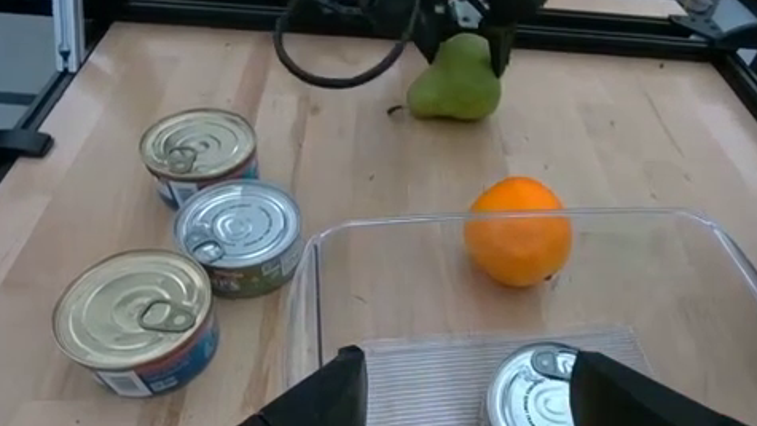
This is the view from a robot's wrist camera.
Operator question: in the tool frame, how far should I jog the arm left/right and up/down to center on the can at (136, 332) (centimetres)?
Left: 16.6 cm / down: 7.0 cm
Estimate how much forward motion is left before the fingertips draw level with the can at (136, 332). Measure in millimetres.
Approximately 159 mm
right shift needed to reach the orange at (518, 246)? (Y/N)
Y
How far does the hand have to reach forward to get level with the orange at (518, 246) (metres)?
Approximately 0.233 m
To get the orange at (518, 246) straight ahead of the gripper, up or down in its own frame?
Down
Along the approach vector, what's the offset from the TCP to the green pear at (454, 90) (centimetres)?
Approximately 40.4 cm
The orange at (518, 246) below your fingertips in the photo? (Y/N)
N
